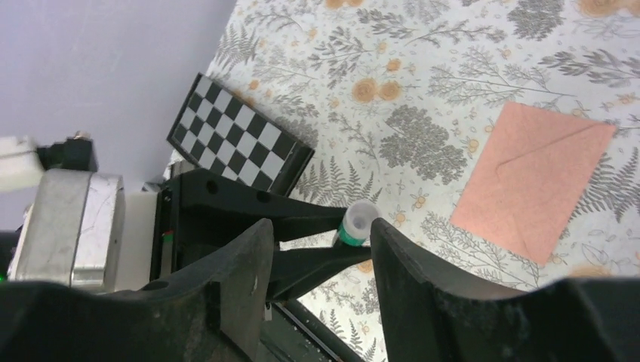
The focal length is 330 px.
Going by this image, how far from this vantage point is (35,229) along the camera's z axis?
10.6 cm

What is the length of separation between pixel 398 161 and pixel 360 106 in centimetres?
10.8

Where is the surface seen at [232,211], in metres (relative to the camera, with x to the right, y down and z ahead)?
(-0.049, 0.014, 0.176)

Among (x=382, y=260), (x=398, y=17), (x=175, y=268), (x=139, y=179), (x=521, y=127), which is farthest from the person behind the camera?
(x=139, y=179)

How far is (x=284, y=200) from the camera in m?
0.197

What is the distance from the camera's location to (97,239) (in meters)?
0.113

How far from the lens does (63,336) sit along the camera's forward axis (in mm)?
35

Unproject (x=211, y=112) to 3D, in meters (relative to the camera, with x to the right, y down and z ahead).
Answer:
(-0.211, -0.136, 0.615)

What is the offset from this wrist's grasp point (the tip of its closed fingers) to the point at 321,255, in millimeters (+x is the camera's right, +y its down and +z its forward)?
(0, 23, 40)

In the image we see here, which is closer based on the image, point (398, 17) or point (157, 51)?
point (398, 17)

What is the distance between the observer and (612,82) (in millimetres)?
344

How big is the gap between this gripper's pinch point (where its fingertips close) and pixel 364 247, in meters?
0.062

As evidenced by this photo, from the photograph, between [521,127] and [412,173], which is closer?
[521,127]

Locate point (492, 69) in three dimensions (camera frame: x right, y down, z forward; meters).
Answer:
(0.213, -0.145, 0.407)

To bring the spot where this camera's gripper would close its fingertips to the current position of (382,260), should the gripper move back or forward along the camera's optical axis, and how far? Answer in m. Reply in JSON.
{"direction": "back", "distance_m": 0.033}

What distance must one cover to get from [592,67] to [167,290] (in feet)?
1.512

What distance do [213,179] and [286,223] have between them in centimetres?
5.4

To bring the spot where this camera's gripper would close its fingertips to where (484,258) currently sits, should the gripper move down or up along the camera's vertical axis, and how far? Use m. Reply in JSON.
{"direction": "down", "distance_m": 0.069}

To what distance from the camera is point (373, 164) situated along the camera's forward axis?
475 millimetres

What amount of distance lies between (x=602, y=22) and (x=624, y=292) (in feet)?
1.524

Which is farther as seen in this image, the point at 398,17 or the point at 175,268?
the point at 398,17

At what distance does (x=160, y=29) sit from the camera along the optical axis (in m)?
0.641

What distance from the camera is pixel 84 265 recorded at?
0.109 metres

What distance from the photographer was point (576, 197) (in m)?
0.346

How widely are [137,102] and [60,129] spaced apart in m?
0.145

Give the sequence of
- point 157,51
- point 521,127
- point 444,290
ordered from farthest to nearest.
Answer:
point 157,51
point 521,127
point 444,290

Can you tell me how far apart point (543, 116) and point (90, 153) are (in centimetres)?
42.7
